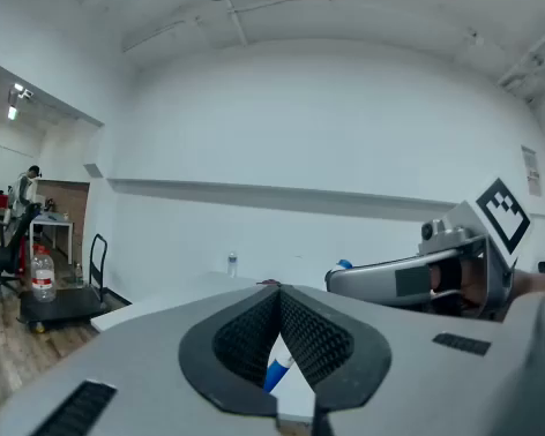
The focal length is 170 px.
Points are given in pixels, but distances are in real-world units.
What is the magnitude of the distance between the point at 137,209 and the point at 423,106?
275.7 cm

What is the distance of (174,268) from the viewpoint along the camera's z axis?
4.803 ft

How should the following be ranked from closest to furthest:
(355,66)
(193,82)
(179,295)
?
(179,295) → (355,66) → (193,82)

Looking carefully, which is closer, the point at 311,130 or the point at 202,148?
the point at 311,130

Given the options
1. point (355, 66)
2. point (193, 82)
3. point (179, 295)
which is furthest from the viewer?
point (193, 82)

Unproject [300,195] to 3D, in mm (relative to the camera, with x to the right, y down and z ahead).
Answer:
(205, -162, 1242)

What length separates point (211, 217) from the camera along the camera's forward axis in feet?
4.530

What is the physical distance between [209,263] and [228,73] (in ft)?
5.572

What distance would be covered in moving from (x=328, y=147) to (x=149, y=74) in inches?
92.87

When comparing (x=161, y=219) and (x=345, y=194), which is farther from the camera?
(x=161, y=219)

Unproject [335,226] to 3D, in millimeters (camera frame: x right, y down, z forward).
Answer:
(443, 65, 1192)

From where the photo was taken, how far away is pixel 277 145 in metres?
1.138

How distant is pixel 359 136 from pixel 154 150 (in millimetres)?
1738

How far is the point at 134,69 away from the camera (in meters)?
1.454

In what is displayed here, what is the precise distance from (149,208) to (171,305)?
1177mm

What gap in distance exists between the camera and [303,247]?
1237 mm

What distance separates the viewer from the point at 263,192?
4.250ft

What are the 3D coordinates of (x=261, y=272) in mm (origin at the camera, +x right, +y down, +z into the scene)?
(-83, 417, 1299)

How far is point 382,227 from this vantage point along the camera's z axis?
3.692 ft

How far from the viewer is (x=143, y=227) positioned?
1.545m

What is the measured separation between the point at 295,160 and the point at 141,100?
77.03 inches

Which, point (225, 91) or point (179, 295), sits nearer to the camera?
point (179, 295)

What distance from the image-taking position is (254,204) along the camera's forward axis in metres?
1.307
